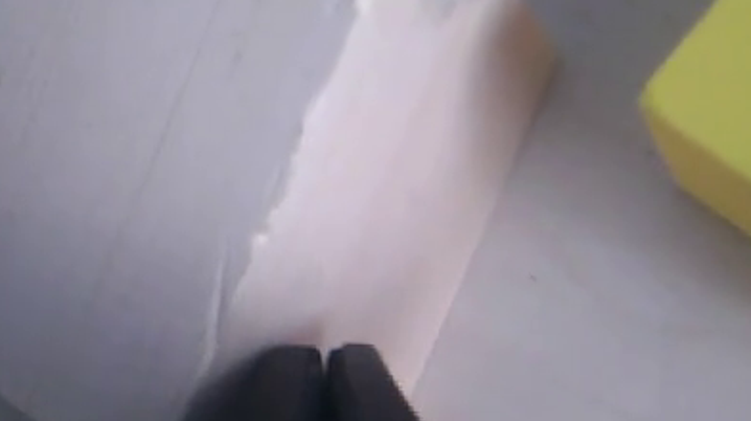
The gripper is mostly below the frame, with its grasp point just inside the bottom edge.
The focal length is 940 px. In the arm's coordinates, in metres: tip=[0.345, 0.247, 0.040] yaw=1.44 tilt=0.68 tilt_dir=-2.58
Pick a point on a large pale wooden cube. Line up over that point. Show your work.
Large pale wooden cube: at (190, 90)
Where the gripper would land: (466, 383)
Gap right in the image ≈ -0.011 m
Gap up in the image ≈ 0.040 m
Image right, in the arm's axes = (cos(yaw), sin(yaw)) = (cos(1.44), sin(1.44)) = (0.130, 0.991)
Image up, in the arm's axes = (-sin(yaw), cos(yaw)) = (-0.991, 0.130)
Move = gap right × image right + gap up × image up = -0.011 × (0.130, 0.991) + 0.040 × (-0.991, 0.130) = (-0.041, -0.006) m
New position = tip + move = (0.345, 0.247) + (-0.041, -0.006) = (0.304, 0.241) m
Length of the move = √((-0.041)² + (-0.006)²) = 0.041 m
Lined up before moving (within 0.02 m)? 0.041 ≥ 0.02, so no
